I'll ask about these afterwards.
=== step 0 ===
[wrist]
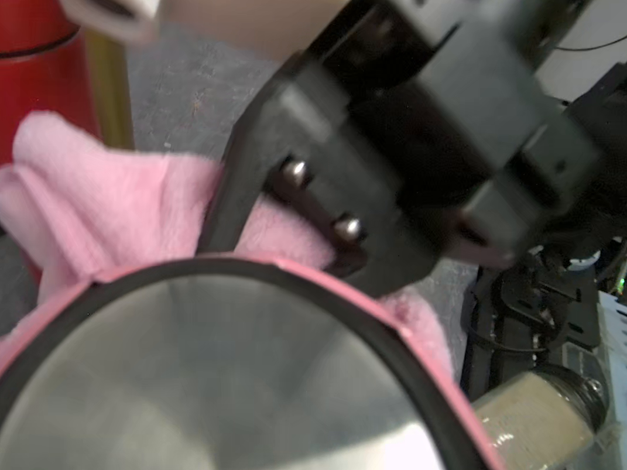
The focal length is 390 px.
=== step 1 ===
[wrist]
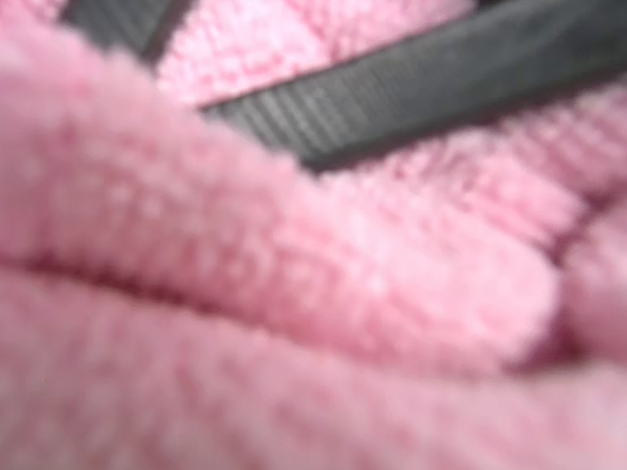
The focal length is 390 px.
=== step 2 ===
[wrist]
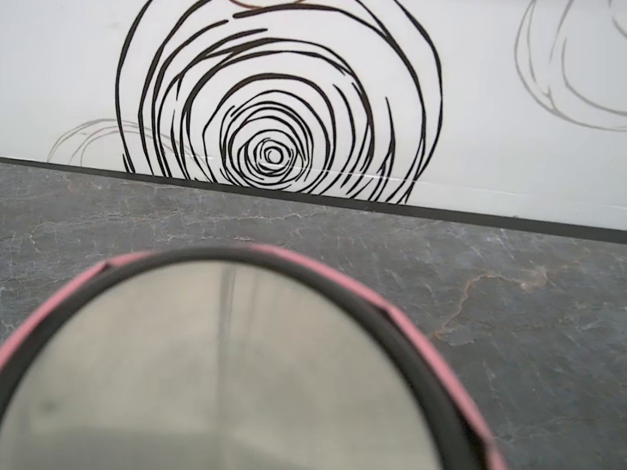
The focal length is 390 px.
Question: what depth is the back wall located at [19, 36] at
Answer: About 30.7 cm

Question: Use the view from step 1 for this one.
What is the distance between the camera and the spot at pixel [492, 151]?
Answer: About 5.8 cm

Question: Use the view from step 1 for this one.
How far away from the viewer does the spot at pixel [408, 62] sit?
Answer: About 5.4 cm

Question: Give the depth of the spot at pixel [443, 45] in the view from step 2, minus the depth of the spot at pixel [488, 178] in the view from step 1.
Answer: 29.2 cm

